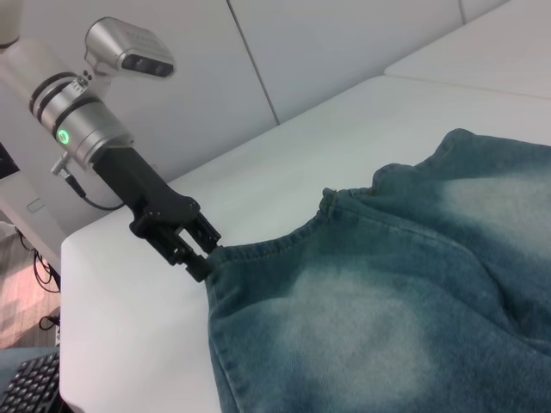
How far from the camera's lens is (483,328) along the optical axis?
1.026ft

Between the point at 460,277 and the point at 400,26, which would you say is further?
the point at 400,26

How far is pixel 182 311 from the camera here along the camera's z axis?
0.508 m

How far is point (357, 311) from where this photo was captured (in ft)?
1.279

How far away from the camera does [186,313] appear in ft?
1.642

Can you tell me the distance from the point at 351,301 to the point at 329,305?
19 millimetres

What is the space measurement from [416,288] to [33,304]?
215.6 cm

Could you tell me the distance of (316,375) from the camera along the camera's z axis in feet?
1.186

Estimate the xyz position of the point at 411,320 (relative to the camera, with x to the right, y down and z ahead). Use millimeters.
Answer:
(89, 76, 354)

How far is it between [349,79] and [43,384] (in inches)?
25.92

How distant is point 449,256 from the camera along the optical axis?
1.276 feet

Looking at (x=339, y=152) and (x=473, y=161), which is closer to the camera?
(x=473, y=161)

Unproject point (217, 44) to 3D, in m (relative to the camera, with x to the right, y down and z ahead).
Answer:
(-0.098, -0.252, 0.807)

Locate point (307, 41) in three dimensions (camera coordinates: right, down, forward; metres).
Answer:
(0.044, -0.272, 0.857)

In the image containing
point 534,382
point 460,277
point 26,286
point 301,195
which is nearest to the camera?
point 534,382

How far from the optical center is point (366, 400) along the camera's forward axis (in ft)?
1.081

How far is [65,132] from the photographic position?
48.1 cm

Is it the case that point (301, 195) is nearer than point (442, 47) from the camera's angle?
Yes

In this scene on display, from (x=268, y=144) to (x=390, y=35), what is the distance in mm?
297

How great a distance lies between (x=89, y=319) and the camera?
1.855 feet

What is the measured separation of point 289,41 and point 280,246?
1.469 ft

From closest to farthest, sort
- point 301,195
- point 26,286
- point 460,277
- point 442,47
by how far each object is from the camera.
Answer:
point 460,277, point 301,195, point 442,47, point 26,286

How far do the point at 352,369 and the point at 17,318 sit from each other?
2.124 metres
